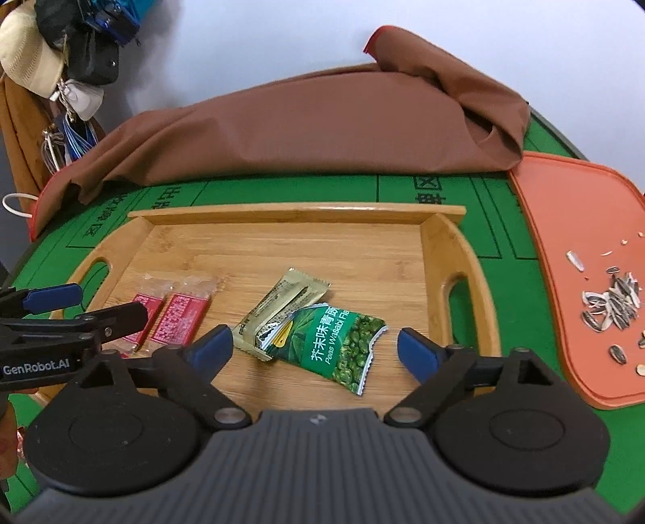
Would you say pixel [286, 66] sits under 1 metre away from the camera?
Yes

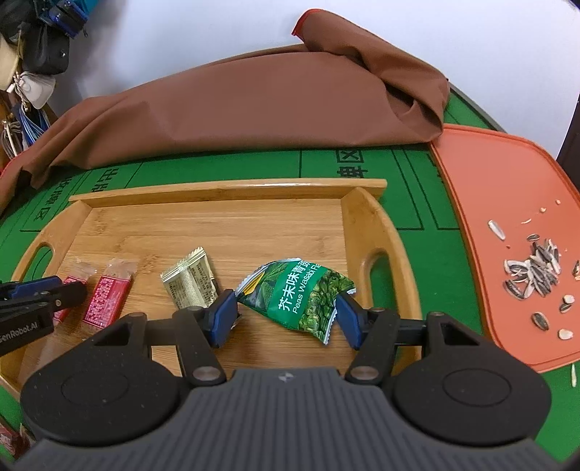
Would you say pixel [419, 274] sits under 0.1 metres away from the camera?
No

